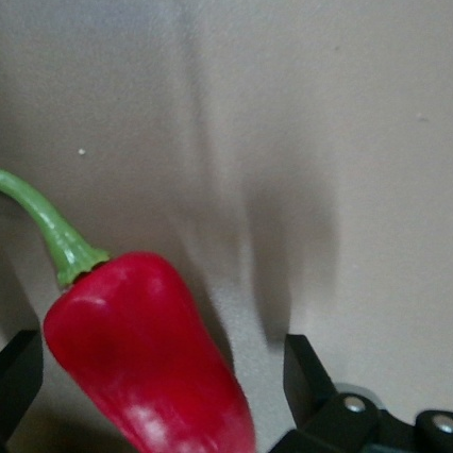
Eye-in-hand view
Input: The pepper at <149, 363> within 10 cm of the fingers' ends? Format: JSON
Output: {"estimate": true}
